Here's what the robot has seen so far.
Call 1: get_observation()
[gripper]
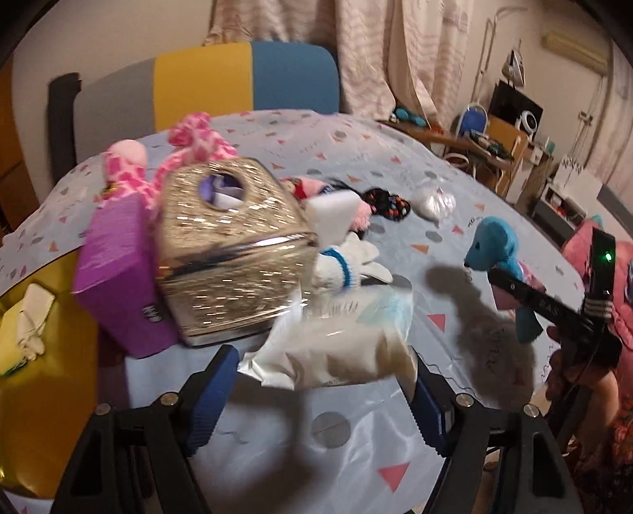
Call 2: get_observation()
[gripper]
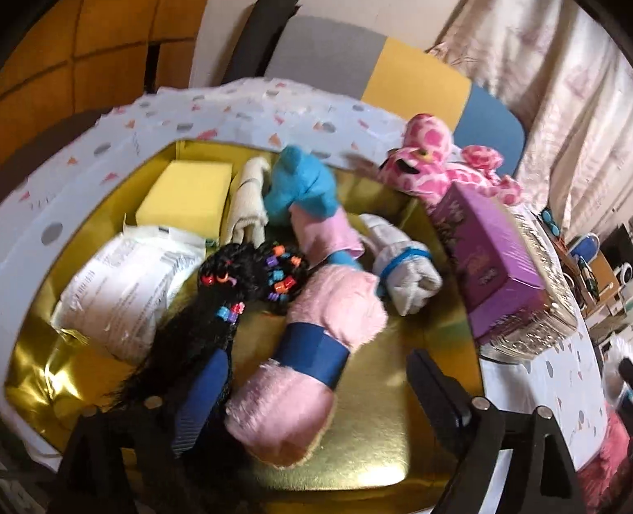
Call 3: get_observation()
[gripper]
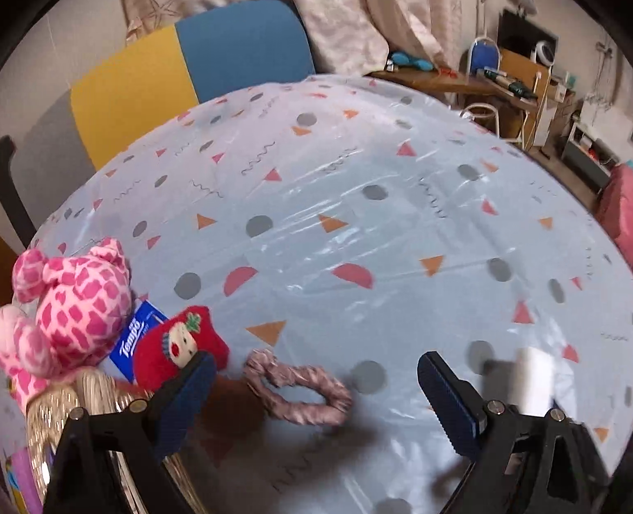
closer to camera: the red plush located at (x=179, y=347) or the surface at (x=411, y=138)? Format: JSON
{"value": "red plush located at (x=179, y=347)"}

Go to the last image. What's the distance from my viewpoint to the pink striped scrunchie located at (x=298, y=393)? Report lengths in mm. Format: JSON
{"value_mm": 172}

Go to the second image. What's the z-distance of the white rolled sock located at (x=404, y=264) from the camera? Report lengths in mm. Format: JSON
{"value_mm": 187}

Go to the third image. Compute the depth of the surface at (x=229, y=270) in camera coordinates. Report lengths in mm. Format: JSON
{"value_mm": 245}

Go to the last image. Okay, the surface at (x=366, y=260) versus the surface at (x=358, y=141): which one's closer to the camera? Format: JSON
{"value": "surface at (x=366, y=260)"}

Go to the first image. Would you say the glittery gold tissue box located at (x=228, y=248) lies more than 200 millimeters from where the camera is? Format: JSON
{"value": false}

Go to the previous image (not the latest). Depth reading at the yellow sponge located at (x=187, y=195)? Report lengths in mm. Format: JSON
{"value_mm": 187}

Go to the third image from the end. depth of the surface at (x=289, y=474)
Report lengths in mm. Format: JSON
{"value_mm": 129}

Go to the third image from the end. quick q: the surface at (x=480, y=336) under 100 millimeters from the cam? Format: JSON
{"value": false}

